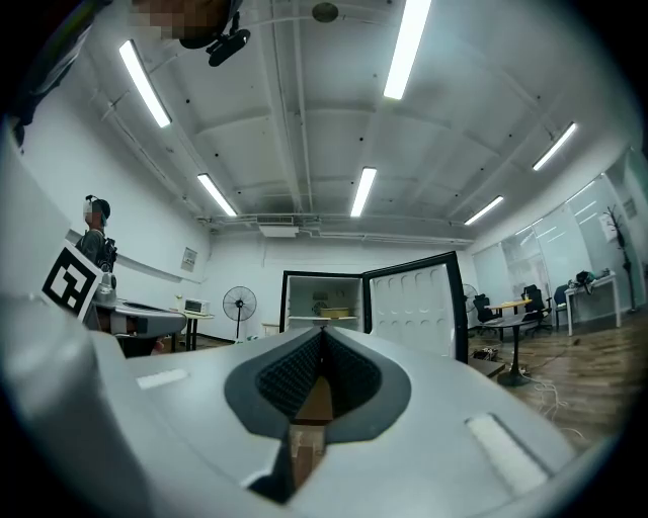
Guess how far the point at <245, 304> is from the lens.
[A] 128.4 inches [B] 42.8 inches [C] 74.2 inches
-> A
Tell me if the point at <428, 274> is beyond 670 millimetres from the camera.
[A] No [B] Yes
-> A
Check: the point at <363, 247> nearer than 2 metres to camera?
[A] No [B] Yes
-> A
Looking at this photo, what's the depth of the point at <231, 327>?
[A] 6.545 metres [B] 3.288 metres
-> B
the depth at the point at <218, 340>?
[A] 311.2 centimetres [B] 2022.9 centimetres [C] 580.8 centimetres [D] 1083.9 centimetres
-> A
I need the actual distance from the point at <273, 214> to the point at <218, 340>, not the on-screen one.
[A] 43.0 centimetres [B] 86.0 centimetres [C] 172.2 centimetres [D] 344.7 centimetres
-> D
